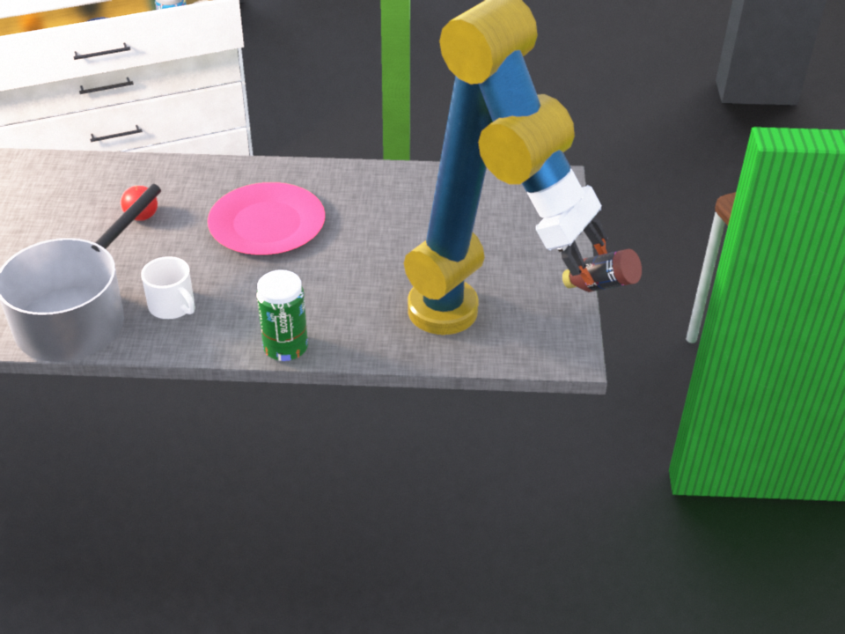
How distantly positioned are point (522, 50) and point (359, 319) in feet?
2.05

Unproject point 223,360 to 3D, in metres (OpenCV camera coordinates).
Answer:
(-0.347, 0.076, 2.003)

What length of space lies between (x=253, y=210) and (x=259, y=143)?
4.877 feet

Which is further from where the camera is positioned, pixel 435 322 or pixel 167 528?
pixel 167 528

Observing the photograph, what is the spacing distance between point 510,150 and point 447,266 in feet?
1.16

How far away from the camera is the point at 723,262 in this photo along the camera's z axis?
2.27 m

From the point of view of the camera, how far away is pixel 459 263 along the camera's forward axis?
1973 millimetres

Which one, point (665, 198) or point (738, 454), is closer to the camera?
point (738, 454)

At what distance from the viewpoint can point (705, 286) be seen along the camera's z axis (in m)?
2.94

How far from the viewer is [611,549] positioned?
258.6 cm

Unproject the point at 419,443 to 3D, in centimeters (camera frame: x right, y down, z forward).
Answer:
(-0.8, 30.8, 280.9)

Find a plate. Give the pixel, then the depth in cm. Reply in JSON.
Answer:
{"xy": [266, 218], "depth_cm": 228.8}

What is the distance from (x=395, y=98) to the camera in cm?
333.5

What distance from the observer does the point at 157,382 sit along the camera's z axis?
2.95m

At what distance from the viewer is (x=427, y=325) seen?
80.45 inches

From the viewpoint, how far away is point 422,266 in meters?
1.98

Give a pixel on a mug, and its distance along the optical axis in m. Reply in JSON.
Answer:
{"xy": [168, 288], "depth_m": 2.031}

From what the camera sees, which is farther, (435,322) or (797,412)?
(797,412)

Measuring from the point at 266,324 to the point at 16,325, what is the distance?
0.43 m
